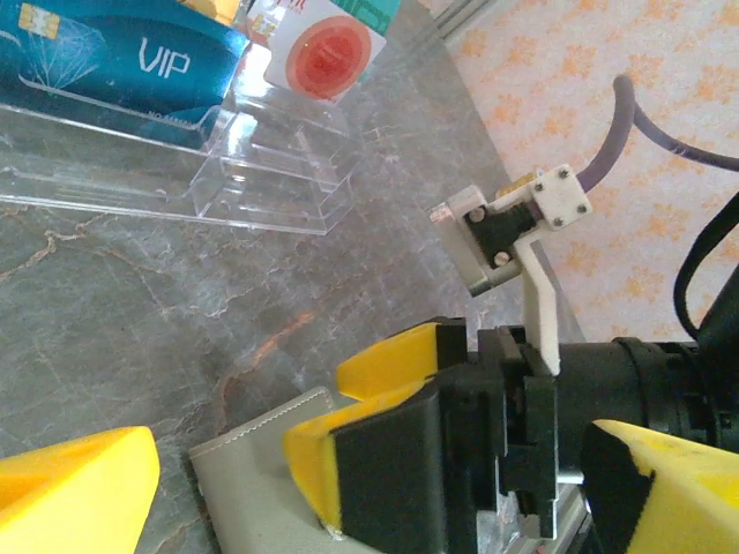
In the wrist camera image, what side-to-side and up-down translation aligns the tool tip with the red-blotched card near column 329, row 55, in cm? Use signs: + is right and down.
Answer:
-2.4, -7.4
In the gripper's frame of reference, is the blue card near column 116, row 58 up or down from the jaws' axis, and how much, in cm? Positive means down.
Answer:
-7.3
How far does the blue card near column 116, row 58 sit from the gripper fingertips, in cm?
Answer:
17.6
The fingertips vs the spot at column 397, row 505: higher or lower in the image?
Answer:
higher
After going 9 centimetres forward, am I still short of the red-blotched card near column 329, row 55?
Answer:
yes
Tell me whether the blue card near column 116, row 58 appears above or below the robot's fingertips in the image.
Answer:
above
